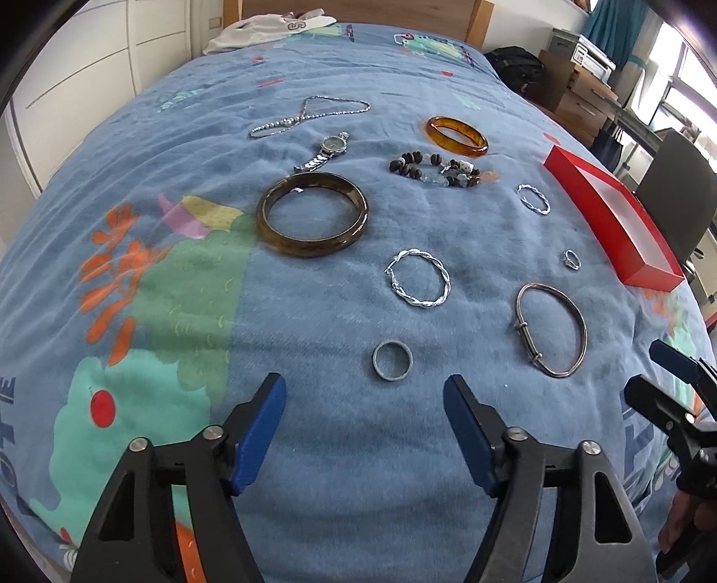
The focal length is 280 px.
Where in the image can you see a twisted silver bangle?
[418, 278]

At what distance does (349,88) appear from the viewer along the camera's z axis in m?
0.32

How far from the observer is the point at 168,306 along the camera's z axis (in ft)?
0.42

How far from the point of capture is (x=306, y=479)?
101 mm

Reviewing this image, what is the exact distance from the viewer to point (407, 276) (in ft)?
0.53

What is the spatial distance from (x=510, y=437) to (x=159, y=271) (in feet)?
0.64

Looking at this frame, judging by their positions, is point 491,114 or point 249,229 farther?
point 491,114

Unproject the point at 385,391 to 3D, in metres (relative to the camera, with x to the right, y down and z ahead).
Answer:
(0.010, 0.041, 0.127)

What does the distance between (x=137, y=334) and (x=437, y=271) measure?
0.18 m

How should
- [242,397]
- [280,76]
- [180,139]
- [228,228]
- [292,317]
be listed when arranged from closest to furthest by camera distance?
[242,397] < [292,317] < [228,228] < [180,139] < [280,76]

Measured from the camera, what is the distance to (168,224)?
0.16m

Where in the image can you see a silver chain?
(309, 115)

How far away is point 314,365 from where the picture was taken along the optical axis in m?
0.13

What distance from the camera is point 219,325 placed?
0.13 meters

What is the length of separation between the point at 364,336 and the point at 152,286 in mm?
133

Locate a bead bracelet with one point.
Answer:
(434, 168)

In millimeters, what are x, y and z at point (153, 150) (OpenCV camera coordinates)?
(-230, -169, 200)

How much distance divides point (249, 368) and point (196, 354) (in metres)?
0.03

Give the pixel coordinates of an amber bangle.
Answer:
(456, 136)

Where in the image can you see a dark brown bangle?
(313,214)

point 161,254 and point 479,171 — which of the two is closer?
point 161,254

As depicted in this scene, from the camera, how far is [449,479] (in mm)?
106

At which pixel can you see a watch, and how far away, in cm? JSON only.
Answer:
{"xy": [324, 151], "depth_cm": 21.3}
